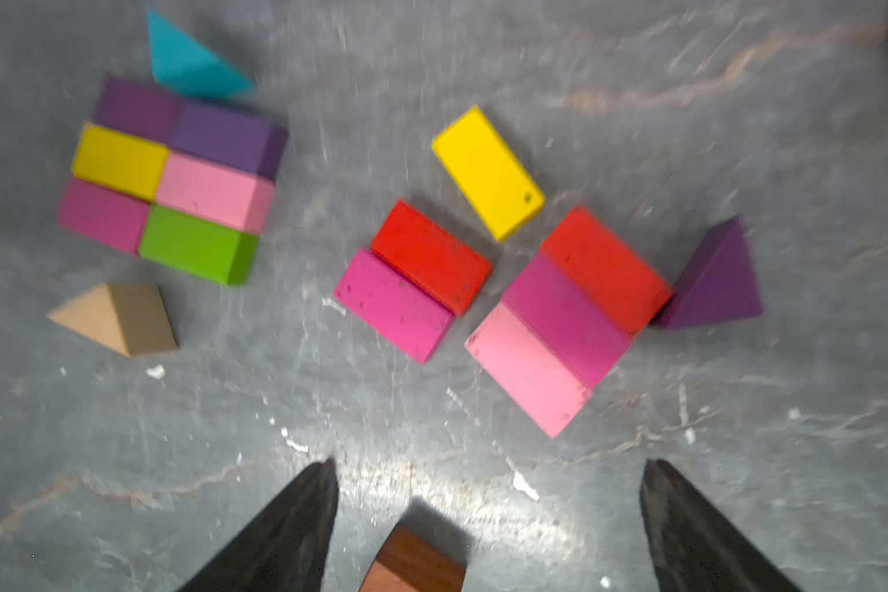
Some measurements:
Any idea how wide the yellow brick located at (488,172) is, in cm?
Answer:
3.2 cm
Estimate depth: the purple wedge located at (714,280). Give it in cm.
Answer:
17.0 cm
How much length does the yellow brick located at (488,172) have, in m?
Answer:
0.062 m
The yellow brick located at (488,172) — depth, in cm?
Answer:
20.1 cm
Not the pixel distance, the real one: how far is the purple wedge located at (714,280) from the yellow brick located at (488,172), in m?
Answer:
0.115 m
